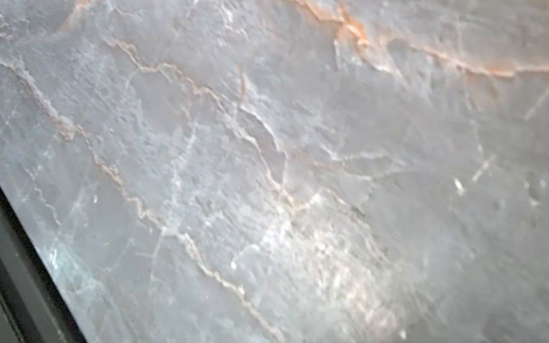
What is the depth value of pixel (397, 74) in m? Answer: 0.104 m.
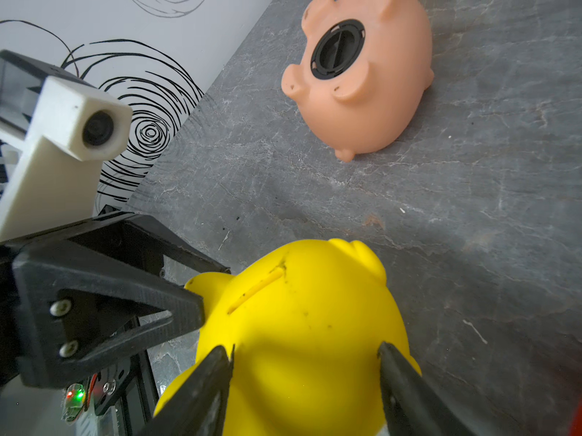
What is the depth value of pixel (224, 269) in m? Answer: 0.161 m.
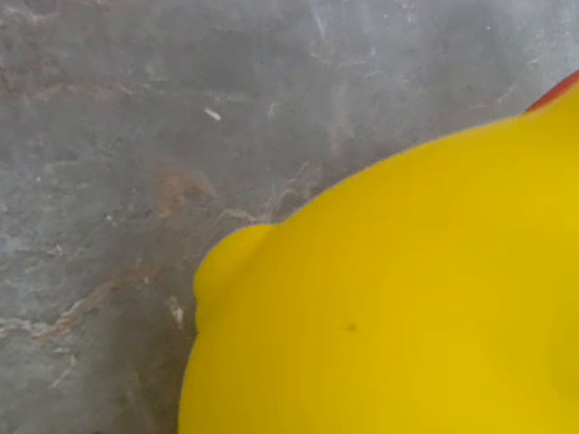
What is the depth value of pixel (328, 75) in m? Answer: 0.210 m.
